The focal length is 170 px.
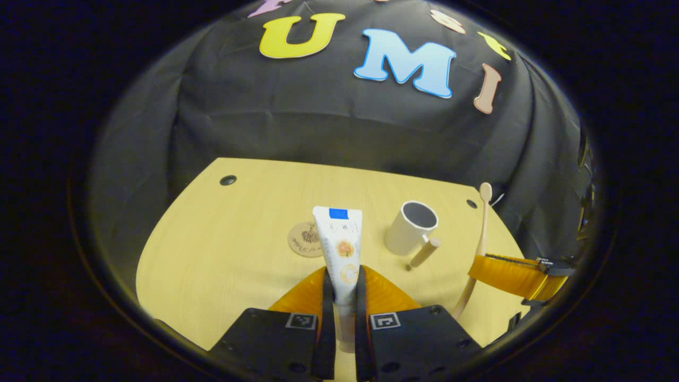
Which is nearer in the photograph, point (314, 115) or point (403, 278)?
point (403, 278)

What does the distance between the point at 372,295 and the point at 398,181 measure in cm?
55.9

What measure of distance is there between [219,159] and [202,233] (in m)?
0.423

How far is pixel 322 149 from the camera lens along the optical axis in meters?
0.654

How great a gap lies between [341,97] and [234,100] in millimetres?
439

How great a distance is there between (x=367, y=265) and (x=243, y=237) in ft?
0.892

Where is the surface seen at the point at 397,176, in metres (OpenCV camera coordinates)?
(0.214, -0.079, 0.625)

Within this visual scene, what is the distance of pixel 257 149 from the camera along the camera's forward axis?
0.648 meters

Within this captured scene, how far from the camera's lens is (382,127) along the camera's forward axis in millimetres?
585

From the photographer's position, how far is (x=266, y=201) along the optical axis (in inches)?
16.67

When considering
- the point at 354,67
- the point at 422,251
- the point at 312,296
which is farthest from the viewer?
the point at 354,67

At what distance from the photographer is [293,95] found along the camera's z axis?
506 millimetres

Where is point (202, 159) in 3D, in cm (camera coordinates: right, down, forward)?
(-73.2, -21.3, 65.5)

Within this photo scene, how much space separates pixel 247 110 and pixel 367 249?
0.697 meters

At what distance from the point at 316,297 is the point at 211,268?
29.8 centimetres

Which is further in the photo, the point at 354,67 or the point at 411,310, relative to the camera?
the point at 354,67

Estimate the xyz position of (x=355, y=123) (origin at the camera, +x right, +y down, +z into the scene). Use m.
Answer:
(0.053, -0.303, 0.582)

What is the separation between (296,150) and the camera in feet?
2.158

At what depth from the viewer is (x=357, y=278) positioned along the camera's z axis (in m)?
0.110

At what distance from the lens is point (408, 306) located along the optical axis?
0.072 metres

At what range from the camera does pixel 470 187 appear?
67.1 cm

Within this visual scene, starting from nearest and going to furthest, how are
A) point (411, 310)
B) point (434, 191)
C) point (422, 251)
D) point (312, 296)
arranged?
point (411, 310)
point (312, 296)
point (422, 251)
point (434, 191)

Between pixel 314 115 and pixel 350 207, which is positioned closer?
pixel 350 207
